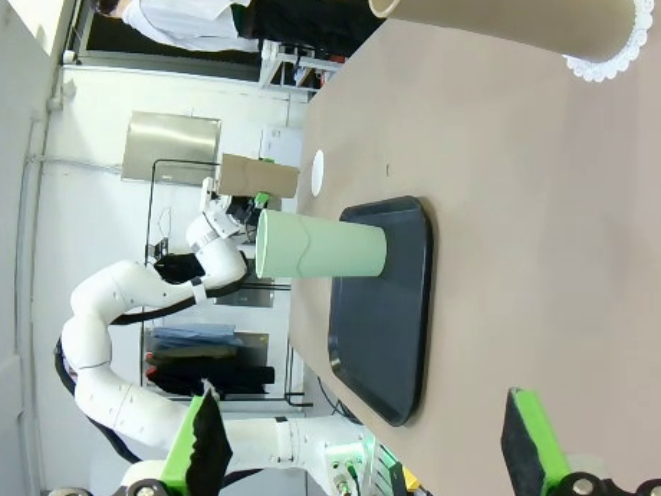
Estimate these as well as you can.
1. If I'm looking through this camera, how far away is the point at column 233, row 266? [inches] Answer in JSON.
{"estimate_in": 48.0}
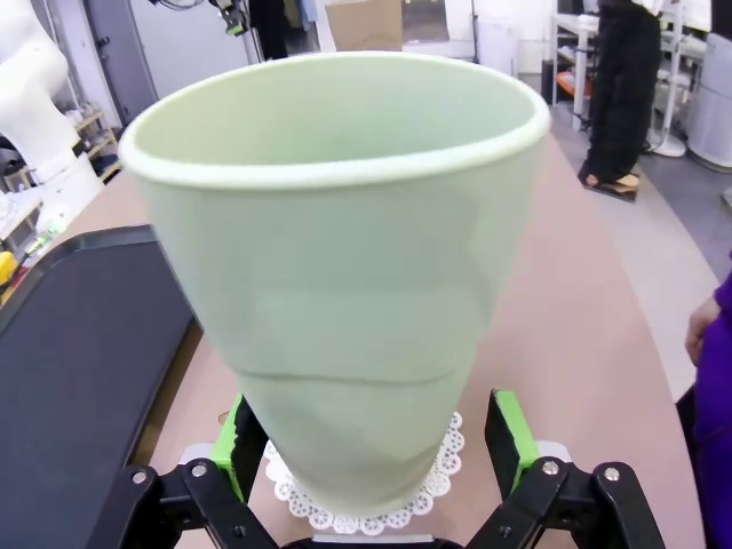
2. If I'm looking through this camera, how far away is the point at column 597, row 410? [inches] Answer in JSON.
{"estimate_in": 7.0}
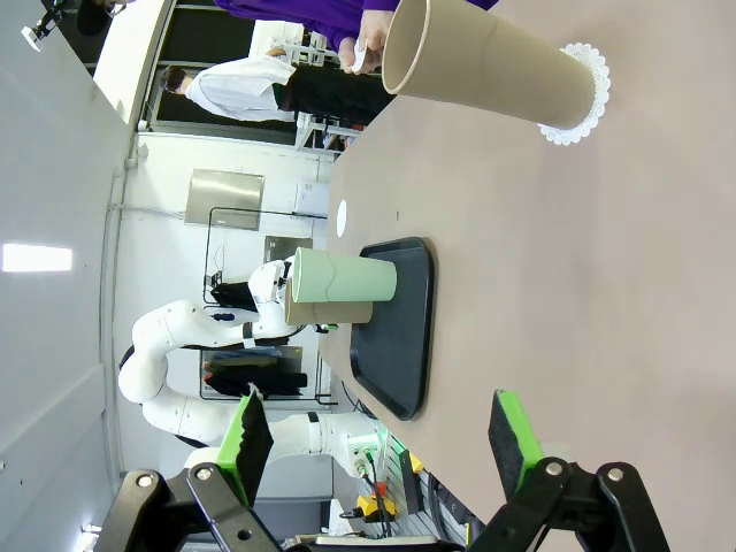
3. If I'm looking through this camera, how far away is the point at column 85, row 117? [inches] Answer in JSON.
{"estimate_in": 103.2}
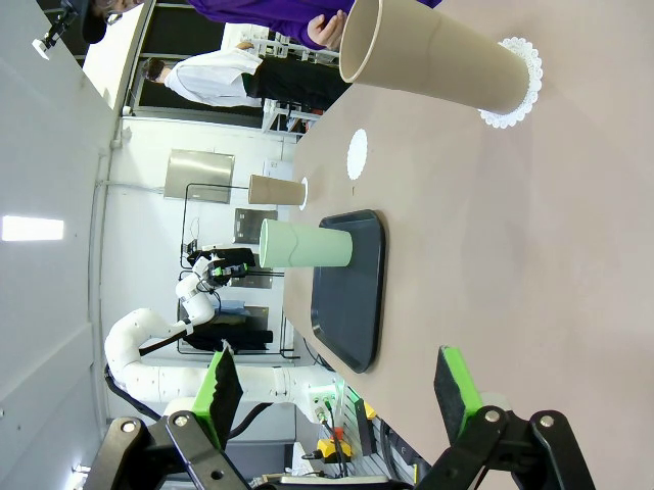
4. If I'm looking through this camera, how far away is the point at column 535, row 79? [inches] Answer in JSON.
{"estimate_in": 10.6}
